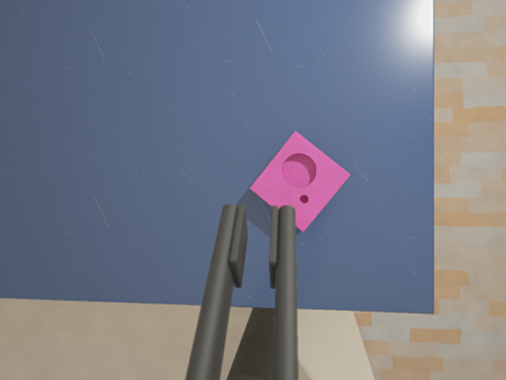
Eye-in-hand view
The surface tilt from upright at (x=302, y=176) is 90 degrees.
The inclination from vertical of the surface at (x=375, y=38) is 90 degrees.
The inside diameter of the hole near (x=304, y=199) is 1.1 cm.
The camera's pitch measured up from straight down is 11 degrees.
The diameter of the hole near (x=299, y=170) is 4.0 cm.
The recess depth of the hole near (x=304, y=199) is 0.9 cm.
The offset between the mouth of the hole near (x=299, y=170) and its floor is 1.0 cm.
